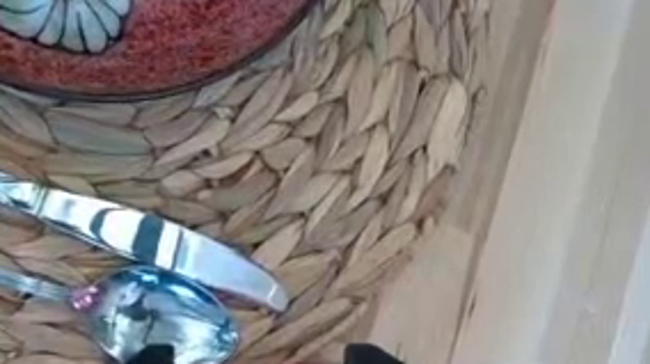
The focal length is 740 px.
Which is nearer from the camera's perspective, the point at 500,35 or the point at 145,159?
the point at 145,159

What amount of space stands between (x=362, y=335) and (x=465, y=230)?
70 millimetres

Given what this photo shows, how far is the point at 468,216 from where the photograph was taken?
14.13 inches

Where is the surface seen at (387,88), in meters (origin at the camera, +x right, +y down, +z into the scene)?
(0.025, -0.040, 0.337)

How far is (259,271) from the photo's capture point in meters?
0.298

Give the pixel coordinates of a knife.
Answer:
[12, 193]

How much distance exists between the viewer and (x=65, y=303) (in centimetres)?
26.9

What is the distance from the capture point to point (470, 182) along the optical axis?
360mm

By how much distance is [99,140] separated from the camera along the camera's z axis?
28.3cm

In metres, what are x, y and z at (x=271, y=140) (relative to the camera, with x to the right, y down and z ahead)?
(-0.023, -0.017, 0.313)

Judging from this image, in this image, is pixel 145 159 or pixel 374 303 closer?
pixel 145 159

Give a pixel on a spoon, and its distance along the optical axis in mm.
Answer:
(1, 273), 260 mm

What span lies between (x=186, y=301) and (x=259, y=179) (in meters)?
0.067

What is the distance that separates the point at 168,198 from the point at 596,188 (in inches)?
8.45

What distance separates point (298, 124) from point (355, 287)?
0.238ft

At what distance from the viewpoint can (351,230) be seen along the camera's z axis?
0.322 m

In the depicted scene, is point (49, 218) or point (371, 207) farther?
point (371, 207)

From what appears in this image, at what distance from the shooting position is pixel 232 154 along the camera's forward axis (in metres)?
0.305

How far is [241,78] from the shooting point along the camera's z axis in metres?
0.311
